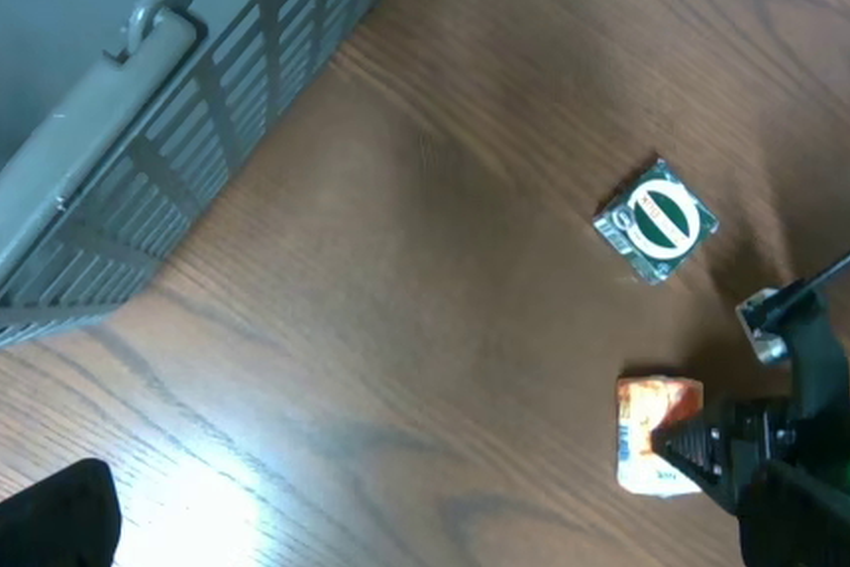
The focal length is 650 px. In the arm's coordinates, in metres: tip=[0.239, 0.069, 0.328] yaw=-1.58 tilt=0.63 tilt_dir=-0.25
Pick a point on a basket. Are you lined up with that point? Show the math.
Basket: at (6, 240)
Where the gripper would land if it went straight down: (331, 395)
Gap right in the picture: about -0.092 m
Gap up in the picture: about 0.049 m
Picture right, in the arm's axes = (cos(yaw), sin(yaw)) = (cos(-1.58), sin(-1.58)) = (-0.009, -1.000)
Picture up, in the arm's axes = (-sin(yaw), cos(yaw)) = (1.000, -0.009)
Move = gap right * picture right + gap up * picture up = -0.092 * (-0.009, -1.000) + 0.049 * (1.000, -0.009) = (0.050, 0.092) m
Goal = tip + move = (0.239, 0.069) + (0.050, 0.092) = (0.289, 0.161) m
Distance to move = sqrt(0.050^2 + 0.092^2) = 0.105 m
Lined up (within 0.02 m)? 0.105 >= 0.02, so no
